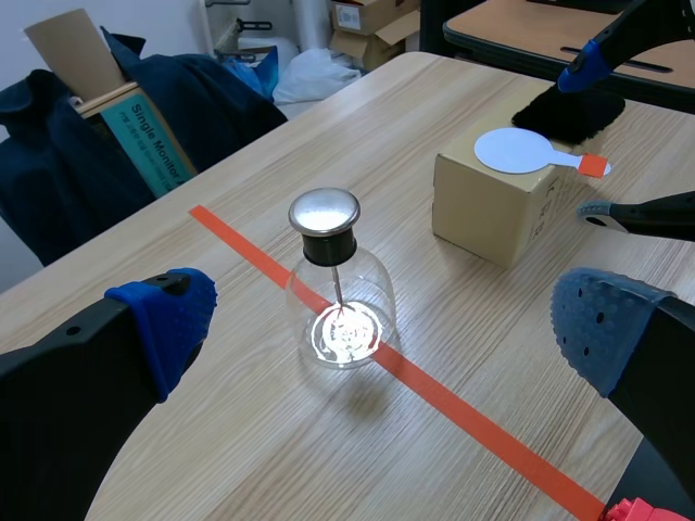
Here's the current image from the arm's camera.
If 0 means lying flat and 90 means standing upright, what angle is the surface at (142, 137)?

78°.

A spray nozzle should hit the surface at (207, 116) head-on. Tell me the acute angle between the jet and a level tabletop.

14°.

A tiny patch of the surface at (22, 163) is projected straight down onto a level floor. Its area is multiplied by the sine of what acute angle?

73°.

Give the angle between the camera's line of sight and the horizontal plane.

47°.

